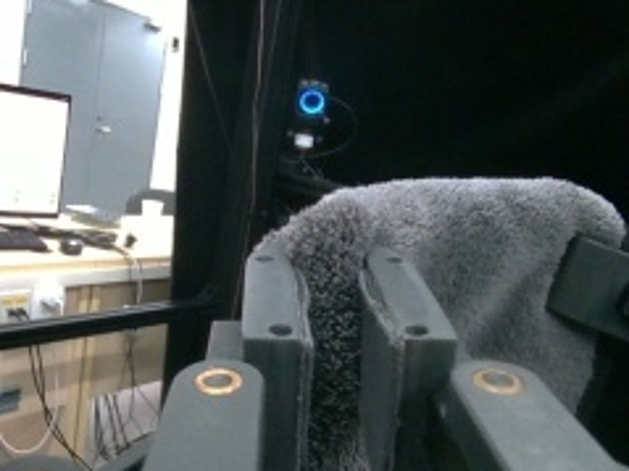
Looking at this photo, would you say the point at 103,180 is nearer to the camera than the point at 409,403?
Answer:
No.
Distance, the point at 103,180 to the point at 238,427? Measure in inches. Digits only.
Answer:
212.3
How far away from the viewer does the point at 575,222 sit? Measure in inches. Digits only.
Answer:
6.8
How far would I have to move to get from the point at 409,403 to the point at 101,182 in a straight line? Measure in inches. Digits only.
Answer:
211.7
